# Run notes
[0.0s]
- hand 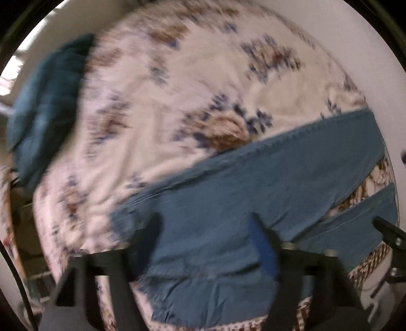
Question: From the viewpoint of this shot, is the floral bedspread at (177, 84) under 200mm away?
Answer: No

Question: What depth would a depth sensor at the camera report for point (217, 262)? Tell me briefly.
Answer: Roughly 302mm from the viewpoint.

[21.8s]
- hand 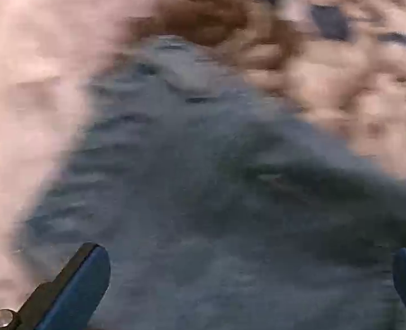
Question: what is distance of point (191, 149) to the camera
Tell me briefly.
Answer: Roughly 197mm from the viewpoint.

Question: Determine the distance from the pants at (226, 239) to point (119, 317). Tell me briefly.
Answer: Straight line: 87mm.

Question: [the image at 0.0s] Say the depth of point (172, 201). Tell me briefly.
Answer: Roughly 347mm.

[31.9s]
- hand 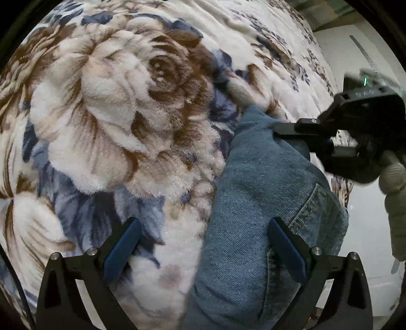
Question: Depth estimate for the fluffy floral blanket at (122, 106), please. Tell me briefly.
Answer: 124mm.

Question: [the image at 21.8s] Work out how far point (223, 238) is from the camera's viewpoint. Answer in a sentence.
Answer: The depth is 212mm.

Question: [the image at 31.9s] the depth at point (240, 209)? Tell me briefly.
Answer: Estimated at 141mm.

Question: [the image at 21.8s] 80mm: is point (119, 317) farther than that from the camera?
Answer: Yes

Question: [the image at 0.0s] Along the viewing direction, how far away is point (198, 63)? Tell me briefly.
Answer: Somewhere near 388mm.

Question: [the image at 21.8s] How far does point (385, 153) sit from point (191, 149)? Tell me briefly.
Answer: Somewhere around 141mm.

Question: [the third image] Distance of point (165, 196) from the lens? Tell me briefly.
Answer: 142mm from the camera.

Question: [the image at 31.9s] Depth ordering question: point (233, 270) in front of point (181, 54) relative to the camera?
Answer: Yes

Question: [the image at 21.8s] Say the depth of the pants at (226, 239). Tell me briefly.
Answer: About 212mm.

